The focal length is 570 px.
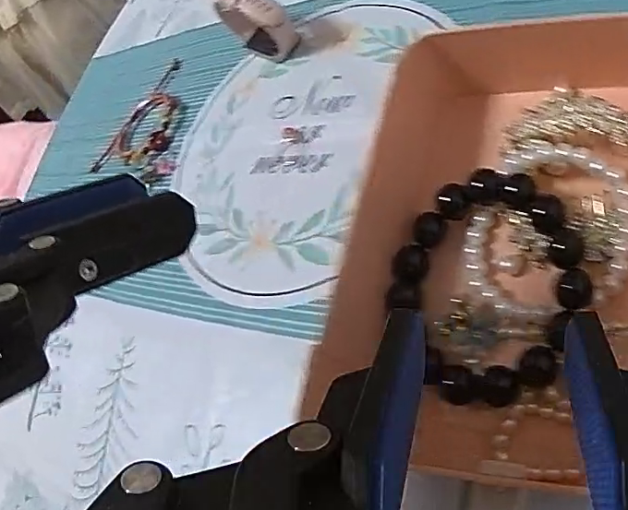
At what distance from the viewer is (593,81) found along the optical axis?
0.220m

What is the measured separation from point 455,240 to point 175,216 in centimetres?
11.9

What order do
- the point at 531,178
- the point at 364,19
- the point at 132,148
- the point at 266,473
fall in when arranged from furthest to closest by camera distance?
the point at 132,148 > the point at 364,19 > the point at 531,178 > the point at 266,473

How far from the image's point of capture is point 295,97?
1.092 ft

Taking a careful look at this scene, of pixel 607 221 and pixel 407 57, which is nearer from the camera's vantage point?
pixel 607 221

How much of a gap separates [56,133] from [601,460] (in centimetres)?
55.5

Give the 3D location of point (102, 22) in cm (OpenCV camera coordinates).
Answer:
(-61.9, -59.4, 139.2)

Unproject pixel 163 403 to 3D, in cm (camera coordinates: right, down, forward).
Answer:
(-8.5, 7.9, 29.3)

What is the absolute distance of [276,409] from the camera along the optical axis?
252mm

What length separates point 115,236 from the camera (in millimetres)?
145

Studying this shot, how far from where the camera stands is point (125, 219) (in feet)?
0.490

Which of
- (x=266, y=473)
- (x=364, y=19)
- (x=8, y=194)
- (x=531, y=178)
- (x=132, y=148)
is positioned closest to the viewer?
(x=266, y=473)

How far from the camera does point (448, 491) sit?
0.196m

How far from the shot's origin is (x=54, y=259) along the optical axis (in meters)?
0.124

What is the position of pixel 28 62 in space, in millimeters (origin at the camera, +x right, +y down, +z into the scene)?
(-1034, -598, 1701)

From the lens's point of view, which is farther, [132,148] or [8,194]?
[8,194]

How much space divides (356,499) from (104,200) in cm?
13.5

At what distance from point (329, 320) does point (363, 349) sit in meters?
0.023

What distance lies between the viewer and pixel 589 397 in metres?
0.089

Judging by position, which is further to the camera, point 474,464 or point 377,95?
point 377,95

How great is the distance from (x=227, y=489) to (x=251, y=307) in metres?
0.206

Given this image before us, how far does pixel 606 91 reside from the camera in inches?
8.63

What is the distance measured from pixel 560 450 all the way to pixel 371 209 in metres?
0.114
